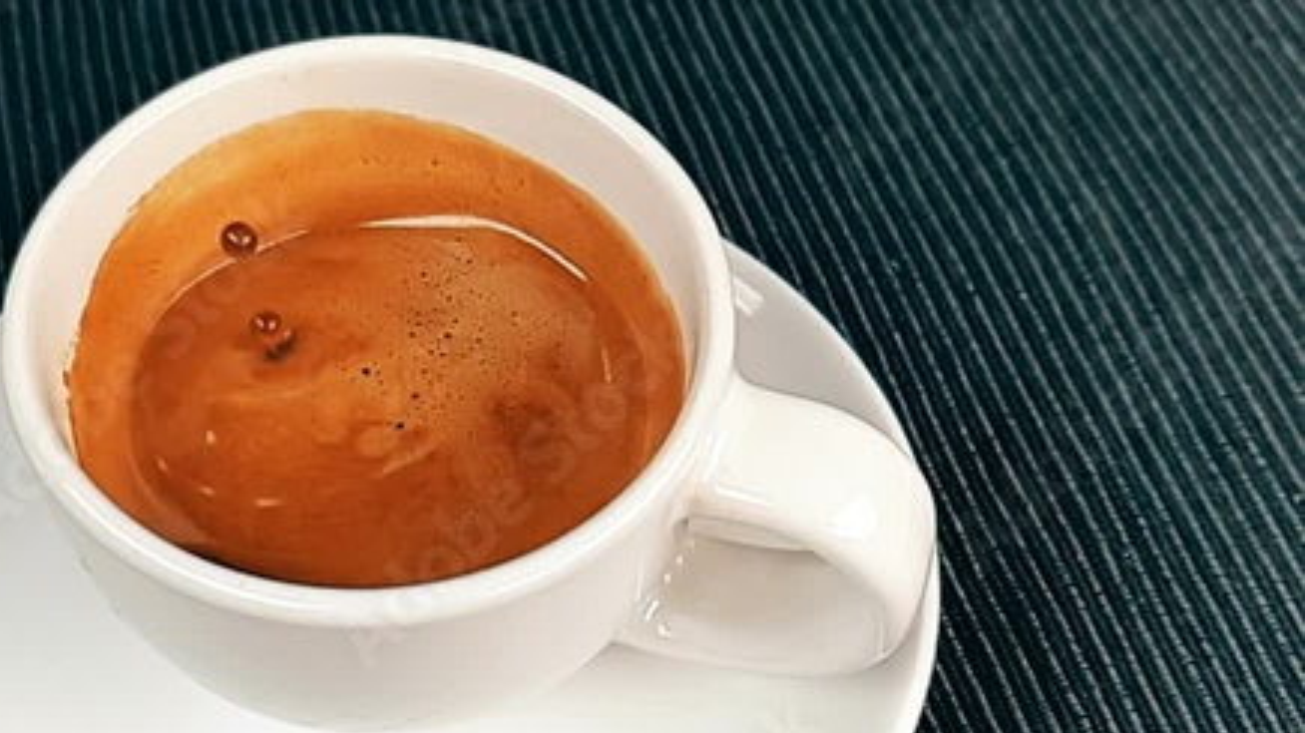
The vector from the cup rim at (363,599) to the espresso coffee at (369,351) has a length of 4.2cm.
Along the camera's viewing axis, the white coffee cup is 24.3cm out.
The distance from the camera to the cup rim is 24.0cm.
The direct distance between the white coffee cup at (525,593) and the cup handle at (794,546) works out to 2.8cm.
